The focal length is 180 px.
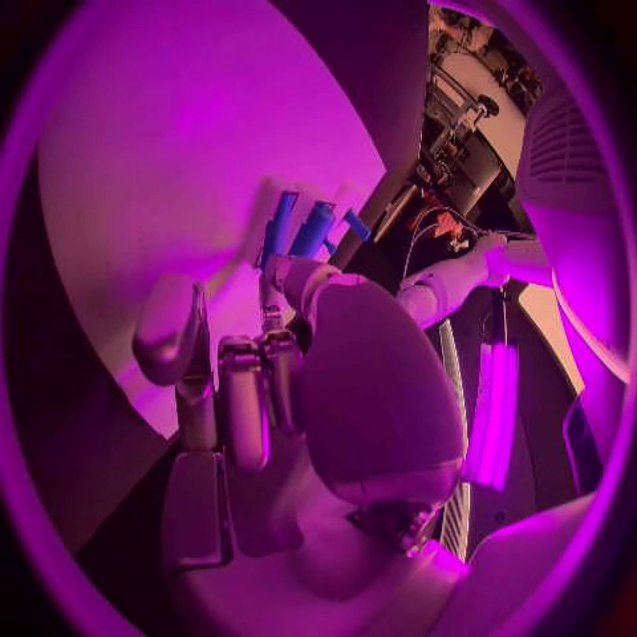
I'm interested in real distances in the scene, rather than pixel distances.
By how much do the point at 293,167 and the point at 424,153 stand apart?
2.059 ft

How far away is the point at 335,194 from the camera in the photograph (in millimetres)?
185

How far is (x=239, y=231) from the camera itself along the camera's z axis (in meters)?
0.109

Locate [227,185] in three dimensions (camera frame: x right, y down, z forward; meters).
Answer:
(-0.046, -0.055, 0.077)

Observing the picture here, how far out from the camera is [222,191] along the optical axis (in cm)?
7.7

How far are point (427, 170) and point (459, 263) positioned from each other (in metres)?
0.318

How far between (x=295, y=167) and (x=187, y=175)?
0.076 metres

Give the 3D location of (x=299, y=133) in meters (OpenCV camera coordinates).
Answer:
(-0.010, -0.092, 0.088)

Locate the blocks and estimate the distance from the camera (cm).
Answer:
(297, 230), 14.0 cm

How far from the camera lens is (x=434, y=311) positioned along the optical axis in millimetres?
369

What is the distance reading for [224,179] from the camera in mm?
74

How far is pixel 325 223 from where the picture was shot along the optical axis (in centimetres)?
13.6

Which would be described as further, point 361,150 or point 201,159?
point 361,150

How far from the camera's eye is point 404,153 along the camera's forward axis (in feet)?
0.968

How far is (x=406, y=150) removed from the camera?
297 millimetres

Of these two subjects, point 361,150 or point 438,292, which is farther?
point 438,292

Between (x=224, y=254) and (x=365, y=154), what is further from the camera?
(x=365, y=154)

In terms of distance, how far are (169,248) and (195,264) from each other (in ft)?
0.077
